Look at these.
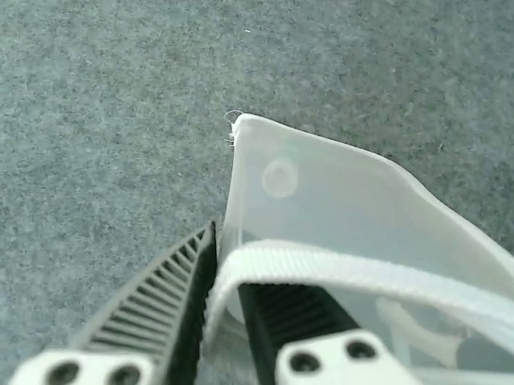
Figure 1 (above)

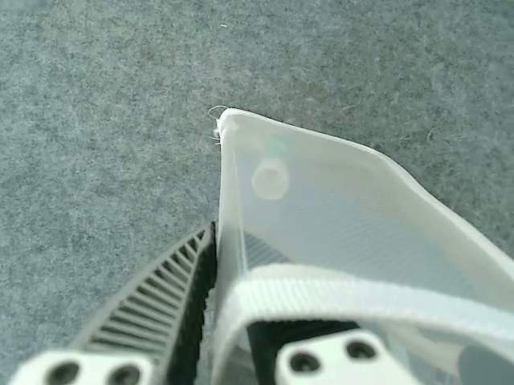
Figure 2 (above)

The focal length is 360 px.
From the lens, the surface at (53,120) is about 270 millimeters away.
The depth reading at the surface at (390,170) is 286 millimeters.
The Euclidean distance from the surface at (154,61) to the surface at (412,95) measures 207 millimeters.
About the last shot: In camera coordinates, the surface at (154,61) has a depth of 277 millimeters.
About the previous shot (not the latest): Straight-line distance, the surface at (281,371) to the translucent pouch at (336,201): 204 millimeters.
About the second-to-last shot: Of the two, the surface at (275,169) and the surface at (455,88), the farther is the surface at (455,88).
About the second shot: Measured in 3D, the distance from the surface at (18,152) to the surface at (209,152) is 138 millimeters.
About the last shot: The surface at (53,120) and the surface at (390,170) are 259 millimeters apart.
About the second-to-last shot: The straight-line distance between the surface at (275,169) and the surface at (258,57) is 99 millimeters.
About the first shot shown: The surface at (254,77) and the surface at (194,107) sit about 54 millimeters from each other.
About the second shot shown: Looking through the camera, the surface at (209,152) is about 269 millimeters away.
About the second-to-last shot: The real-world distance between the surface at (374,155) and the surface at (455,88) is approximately 96 millimeters.
